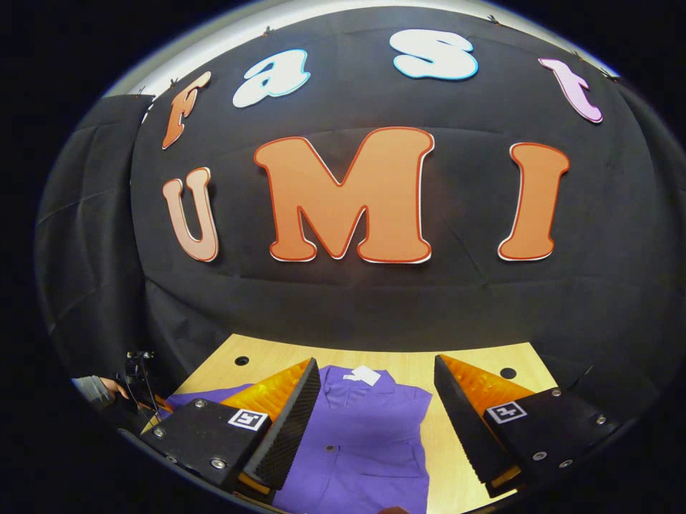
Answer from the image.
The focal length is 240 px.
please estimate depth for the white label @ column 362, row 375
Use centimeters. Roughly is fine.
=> I'd estimate 56 centimeters.
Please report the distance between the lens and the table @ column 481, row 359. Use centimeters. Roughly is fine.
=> The depth is 54 centimeters.
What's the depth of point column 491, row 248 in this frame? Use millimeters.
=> Approximately 414 millimeters.
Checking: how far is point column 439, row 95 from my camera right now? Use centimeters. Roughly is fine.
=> Approximately 31 centimeters.
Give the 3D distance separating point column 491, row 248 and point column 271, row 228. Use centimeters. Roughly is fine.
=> Just about 49 centimeters.
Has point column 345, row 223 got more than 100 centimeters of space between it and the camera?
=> no
